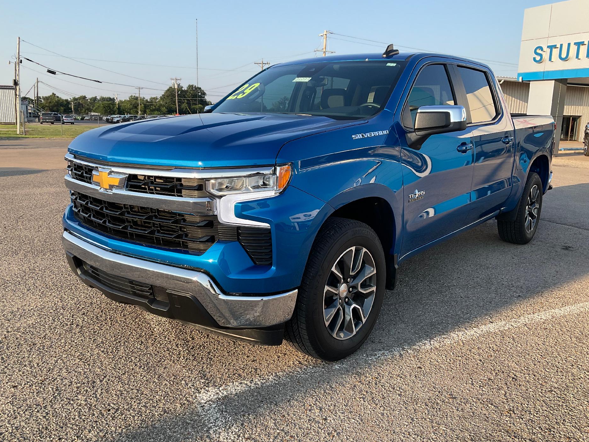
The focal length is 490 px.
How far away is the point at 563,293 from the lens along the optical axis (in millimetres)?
4175

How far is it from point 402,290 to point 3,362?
2.96 meters

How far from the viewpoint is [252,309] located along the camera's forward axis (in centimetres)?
244

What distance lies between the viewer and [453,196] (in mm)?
3918

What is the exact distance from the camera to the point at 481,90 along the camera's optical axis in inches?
182

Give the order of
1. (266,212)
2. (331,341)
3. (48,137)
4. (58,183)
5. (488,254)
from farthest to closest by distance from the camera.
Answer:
(48,137) → (58,183) → (488,254) → (331,341) → (266,212)

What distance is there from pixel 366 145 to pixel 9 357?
2.50 metres

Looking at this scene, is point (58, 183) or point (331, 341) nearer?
point (331, 341)

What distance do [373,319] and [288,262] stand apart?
0.98 m

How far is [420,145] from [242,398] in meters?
2.05

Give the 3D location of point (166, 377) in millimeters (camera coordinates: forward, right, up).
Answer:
(2767, -725, -888)

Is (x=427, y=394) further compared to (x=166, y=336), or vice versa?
(x=166, y=336)

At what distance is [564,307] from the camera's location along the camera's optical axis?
3872mm

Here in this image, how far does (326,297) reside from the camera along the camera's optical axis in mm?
2841

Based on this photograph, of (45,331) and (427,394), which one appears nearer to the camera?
(427,394)

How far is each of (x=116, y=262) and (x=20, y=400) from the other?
0.85m

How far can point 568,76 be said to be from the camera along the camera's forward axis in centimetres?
1844

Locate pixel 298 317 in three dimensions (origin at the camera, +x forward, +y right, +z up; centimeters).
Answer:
(266, 2, -52)

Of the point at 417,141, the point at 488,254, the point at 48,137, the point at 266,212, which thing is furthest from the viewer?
the point at 48,137

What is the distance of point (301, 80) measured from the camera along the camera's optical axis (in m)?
4.03

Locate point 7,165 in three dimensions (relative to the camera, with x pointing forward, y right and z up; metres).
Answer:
(13.35, -7.87, 1.53)

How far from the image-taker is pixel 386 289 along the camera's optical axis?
3.58 meters

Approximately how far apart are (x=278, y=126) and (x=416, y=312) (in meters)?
1.84
